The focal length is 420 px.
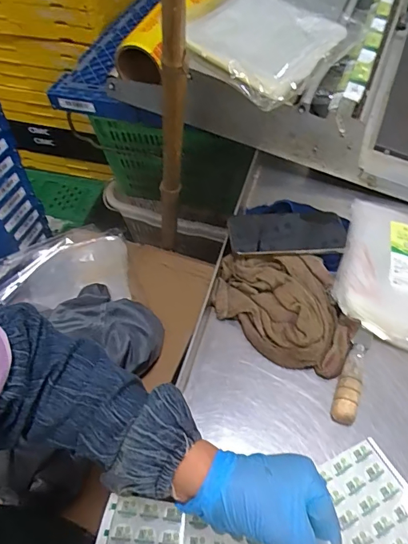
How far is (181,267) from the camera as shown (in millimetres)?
886

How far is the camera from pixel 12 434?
0.350 metres

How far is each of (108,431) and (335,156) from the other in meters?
0.509

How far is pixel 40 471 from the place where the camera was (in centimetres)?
62.4

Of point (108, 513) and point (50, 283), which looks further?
point (50, 283)

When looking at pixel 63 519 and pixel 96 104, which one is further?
pixel 96 104

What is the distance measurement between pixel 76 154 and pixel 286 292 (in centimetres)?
96.9

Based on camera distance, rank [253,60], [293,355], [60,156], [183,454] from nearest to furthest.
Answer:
[183,454] < [293,355] < [253,60] < [60,156]

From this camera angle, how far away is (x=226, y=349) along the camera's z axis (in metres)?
0.531

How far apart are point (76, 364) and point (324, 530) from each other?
9.09 inches

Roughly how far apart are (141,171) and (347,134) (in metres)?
0.480

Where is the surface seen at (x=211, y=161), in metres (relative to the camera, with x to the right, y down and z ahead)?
(0.017, -0.255, 0.970)

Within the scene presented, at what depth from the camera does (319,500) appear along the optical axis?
0.313 metres

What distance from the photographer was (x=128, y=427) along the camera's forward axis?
0.326 meters

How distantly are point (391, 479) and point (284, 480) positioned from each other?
0.649 feet

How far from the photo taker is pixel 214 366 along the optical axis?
1.704 feet

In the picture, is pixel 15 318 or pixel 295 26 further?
pixel 295 26

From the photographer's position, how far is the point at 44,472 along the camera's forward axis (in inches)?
24.60

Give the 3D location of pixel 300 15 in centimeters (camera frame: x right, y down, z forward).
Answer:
(15.4, -40.8, 66.9)

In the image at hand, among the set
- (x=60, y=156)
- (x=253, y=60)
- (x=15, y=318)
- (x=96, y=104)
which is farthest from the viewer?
(x=60, y=156)

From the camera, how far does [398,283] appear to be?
53.2 centimetres

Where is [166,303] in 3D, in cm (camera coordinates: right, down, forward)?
(-8.0, 6.7, 88.4)

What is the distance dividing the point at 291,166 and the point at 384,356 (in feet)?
1.080
